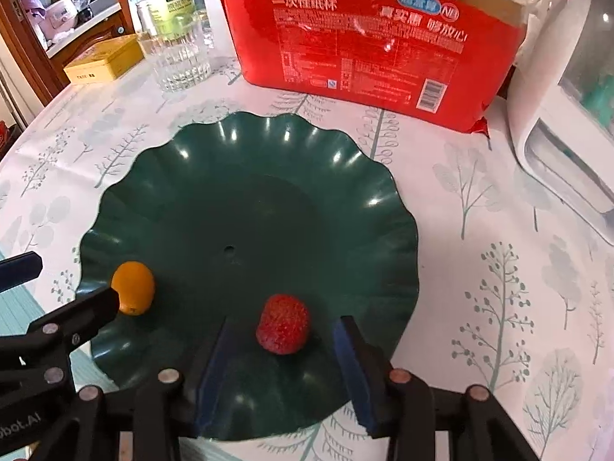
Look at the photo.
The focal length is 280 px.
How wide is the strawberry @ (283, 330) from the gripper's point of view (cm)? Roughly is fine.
3

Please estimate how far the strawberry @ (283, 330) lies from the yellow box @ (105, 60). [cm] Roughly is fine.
49

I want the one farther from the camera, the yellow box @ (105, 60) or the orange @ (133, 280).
yellow box

